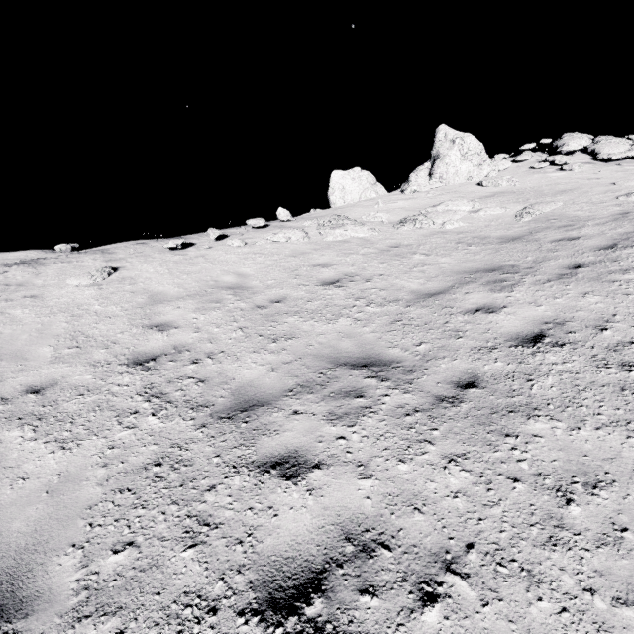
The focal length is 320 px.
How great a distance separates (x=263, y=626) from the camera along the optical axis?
77.5 inches

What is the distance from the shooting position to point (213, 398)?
14.1ft

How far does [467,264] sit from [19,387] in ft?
28.4

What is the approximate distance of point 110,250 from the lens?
1108 cm

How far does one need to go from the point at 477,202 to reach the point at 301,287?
777cm

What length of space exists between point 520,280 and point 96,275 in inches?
390

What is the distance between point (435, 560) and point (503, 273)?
583 cm

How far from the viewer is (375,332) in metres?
5.43

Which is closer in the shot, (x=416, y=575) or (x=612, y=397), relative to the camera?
(x=416, y=575)

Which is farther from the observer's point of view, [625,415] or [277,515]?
[625,415]

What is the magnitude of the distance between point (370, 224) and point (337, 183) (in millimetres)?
8938

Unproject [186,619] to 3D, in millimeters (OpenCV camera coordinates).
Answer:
(-847, 1967, 2061)

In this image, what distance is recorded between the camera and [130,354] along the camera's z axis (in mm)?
5305

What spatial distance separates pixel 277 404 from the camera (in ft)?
13.1

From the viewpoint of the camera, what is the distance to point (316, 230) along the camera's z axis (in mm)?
11383

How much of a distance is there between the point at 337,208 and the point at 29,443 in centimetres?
1424

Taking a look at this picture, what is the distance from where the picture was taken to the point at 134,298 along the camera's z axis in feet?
23.7

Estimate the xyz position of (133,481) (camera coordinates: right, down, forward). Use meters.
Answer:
(-1.84, 1.65, 3.17)

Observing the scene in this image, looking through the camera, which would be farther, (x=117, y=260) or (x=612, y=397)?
(x=117, y=260)

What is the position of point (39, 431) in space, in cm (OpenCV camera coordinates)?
(-337, 139, 385)

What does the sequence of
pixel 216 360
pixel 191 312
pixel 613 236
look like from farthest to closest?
pixel 613 236, pixel 191 312, pixel 216 360

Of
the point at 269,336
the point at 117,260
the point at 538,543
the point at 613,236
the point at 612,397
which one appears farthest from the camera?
the point at 117,260

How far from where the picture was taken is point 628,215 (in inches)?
315
